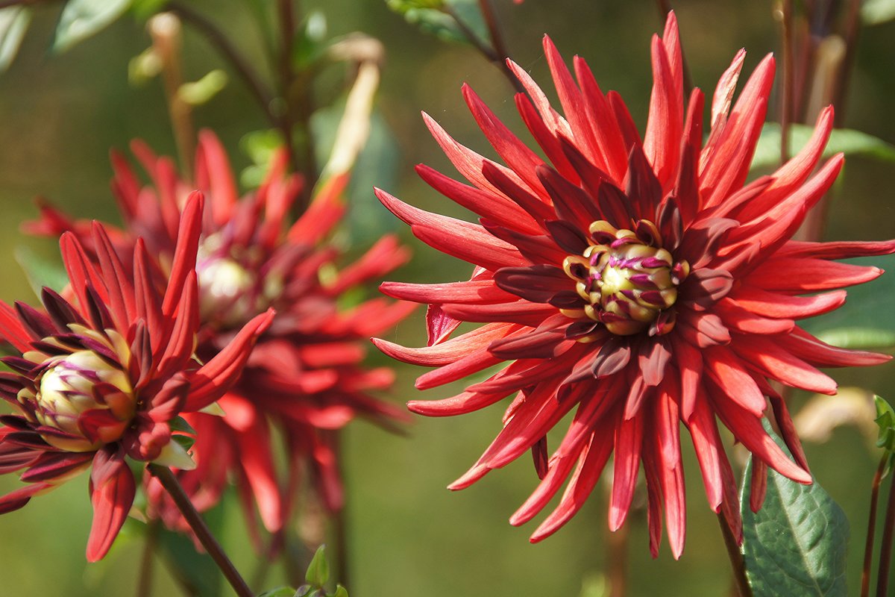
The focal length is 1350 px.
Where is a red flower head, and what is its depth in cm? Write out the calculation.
Location: (295, 338)
Edges: (206, 131), (330, 507)
Span in the image = √((330 − 206)² + (507 − 131)²) = 396 px
Actual span ≈ 12.9 cm
Distance from the camera = focal length × actual span / span in the image = 1350 × 12.9 / 396 = 44.0 cm
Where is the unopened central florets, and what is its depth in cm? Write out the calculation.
Location: (627, 278)
Edges: (590, 227), (670, 329)
Span in the image = √((670 − 590)² + (329 − 227)²) = 130 px
Actual span ≈ 3.0 cm
Distance from the camera = focal length × actual span / span in the image = 1350 × 3.0 / 130 = 31.2 cm
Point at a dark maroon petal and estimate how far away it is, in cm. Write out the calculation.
Location: (532, 282)
Edges: (494, 280), (570, 283)
Span in the image = √((570 − 494)² + (283 − 280)²) = 76 px
Actual span ≈ 1.7 cm
Distance from the camera = focal length × actual span / span in the image = 1350 × 1.7 / 76 = 30.2 cm
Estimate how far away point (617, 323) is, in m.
0.309
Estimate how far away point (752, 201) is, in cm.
29.7
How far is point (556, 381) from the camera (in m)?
0.311
